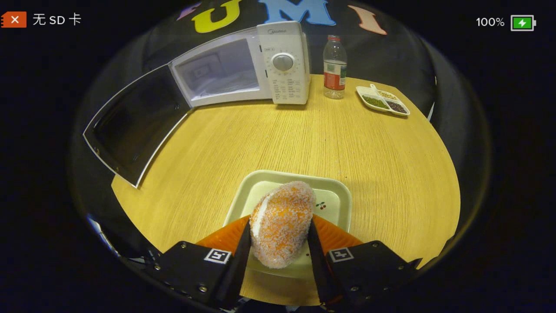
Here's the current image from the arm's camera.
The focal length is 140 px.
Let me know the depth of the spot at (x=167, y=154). 275 mm
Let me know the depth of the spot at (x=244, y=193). 180 mm
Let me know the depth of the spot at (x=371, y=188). 161 mm
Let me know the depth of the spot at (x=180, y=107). 345 mm
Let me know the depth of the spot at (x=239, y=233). 102 mm
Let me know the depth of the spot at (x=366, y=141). 212 mm
